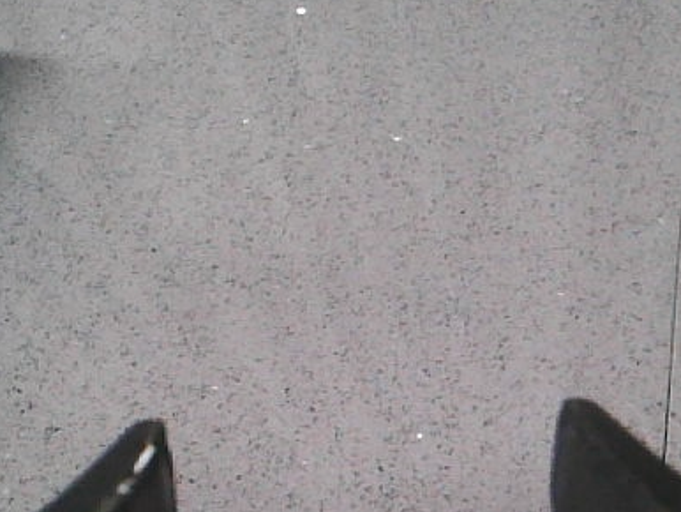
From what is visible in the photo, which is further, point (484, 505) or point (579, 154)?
point (579, 154)

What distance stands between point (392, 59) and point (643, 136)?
156mm

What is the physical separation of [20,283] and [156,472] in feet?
1.358

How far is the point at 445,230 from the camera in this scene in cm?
45.5

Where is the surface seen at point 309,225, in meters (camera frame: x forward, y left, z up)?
(0.473, 0.017, 0.017)

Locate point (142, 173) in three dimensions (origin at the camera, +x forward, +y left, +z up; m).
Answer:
(0.513, 0.117, 0.048)

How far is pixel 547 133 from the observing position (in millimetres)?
478

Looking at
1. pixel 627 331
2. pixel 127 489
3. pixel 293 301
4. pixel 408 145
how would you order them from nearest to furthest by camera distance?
pixel 127 489, pixel 627 331, pixel 293 301, pixel 408 145

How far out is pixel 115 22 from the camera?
0.590 meters

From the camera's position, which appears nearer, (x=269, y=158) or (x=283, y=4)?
(x=269, y=158)

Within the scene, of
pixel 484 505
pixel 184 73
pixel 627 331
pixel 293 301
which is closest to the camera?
pixel 484 505

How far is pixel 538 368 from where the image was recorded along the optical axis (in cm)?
40.6

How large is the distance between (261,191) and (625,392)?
0.221 meters

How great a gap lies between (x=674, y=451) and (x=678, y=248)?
0.342ft

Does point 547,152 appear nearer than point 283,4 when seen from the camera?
Yes

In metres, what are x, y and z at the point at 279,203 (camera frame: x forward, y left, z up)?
(0.484, 0.034, 0.029)

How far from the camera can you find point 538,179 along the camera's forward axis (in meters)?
0.463

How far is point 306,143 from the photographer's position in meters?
0.504

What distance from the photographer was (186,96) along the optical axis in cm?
54.1

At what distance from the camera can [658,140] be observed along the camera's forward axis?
463 millimetres

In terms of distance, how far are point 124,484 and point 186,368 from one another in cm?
35.0

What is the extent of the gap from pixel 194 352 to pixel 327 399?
75mm

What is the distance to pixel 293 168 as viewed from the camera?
1.627 ft
